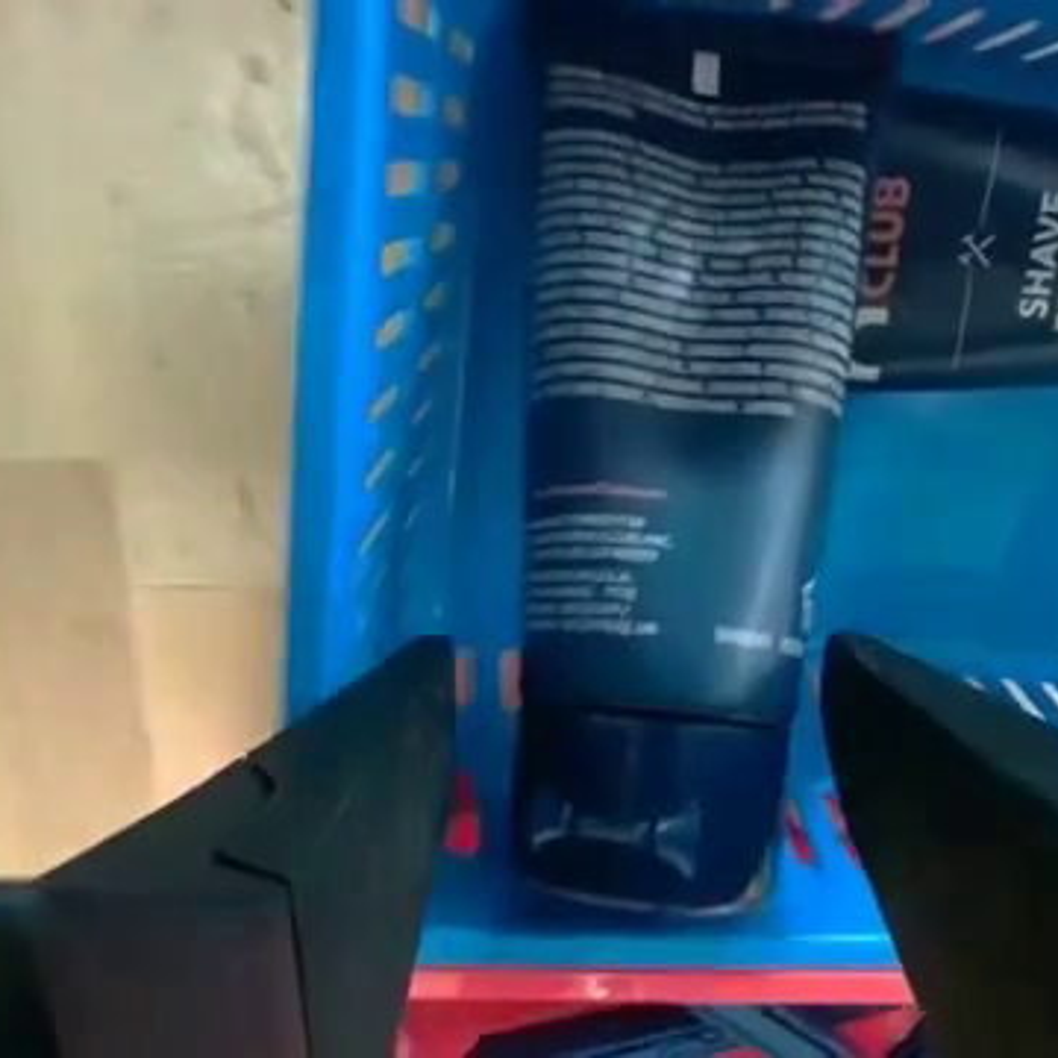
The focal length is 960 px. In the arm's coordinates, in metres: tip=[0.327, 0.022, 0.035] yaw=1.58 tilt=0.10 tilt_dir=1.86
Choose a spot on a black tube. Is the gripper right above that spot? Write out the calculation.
Black tube: pixel (680, 442)
Where the gripper would land: (657, 688)
Gap right in the image ≈ 0.001 m
Gap up in the image ≈ 0.029 m
Image right, in the arm's axes = (cos(yaw), sin(yaw)) = (cos(1.58), sin(1.58)) = (-0.009, 1.000)
Image up, in the arm's axes = (-sin(yaw), cos(yaw)) = (-1.000, -0.009)
Move = gap right × image right + gap up × image up = 0.001 × (-0.009, 1.000) + 0.029 × (-1.000, -0.009) = (-0.029, 0.001) m
Target = tip + move = (0.327, 0.022) + (-0.029, 0.001) = (0.298, 0.023) m
Length of the move = √((-0.029)² + 0.001²) = 0.029 m
Lined up (within 0.02 m)? 0.029 ≥ 0.02, so no
